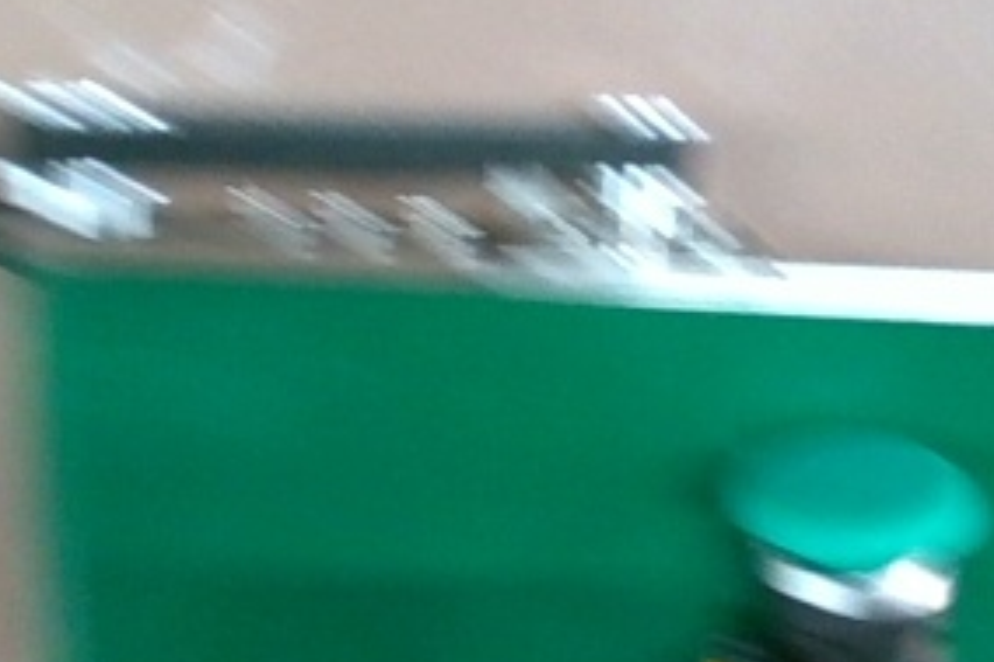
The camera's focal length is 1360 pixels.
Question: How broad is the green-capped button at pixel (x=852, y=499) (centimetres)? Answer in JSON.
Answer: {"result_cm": 2.5}

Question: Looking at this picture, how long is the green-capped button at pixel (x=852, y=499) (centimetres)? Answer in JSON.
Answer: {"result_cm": 4.7}

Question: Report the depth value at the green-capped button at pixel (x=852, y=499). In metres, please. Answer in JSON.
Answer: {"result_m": 0.239}

